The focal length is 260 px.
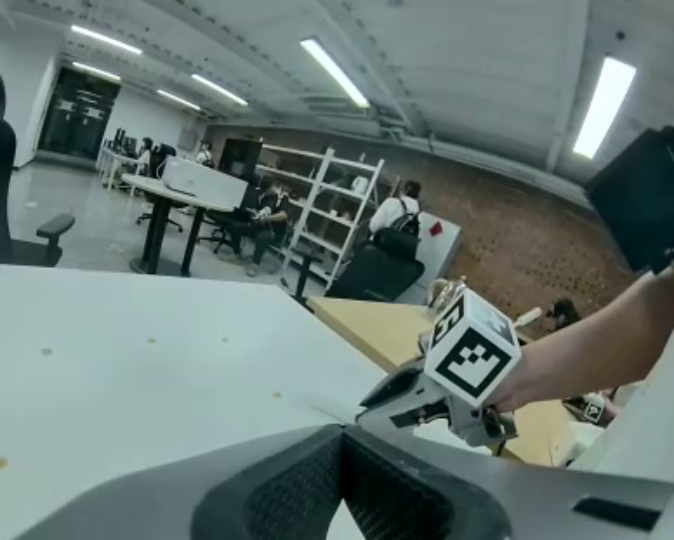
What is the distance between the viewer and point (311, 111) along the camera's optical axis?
4094 millimetres

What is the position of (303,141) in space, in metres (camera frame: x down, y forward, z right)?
(-2.573, 5.022, -0.666)

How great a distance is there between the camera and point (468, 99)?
8.442ft

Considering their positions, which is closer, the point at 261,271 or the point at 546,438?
the point at 546,438

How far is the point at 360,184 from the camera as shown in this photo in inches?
146.92

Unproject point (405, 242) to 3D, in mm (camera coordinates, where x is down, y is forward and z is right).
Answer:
(-180, 1638, 433)

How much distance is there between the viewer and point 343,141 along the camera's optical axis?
4.521m

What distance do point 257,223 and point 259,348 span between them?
2859 millimetres

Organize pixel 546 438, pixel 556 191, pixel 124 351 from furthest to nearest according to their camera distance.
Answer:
pixel 556 191 > pixel 546 438 > pixel 124 351

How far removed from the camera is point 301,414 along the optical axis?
11.06 inches

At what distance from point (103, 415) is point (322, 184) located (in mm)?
4096

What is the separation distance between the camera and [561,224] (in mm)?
2683

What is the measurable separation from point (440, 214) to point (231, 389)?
12.243ft

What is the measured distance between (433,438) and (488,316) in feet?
0.736

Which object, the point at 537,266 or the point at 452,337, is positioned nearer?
the point at 452,337

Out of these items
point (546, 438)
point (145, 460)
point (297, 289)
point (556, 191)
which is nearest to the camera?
point (145, 460)

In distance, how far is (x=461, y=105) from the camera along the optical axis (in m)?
2.734

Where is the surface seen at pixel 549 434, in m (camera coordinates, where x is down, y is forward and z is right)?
(0.382, 0.452, 0.515)

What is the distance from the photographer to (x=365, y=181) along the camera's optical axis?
3702mm

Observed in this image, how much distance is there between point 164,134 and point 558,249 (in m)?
7.219

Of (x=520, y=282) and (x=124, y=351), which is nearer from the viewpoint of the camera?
(x=124, y=351)

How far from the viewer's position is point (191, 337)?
33.1 cm

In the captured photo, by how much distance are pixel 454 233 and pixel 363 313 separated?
2560 mm
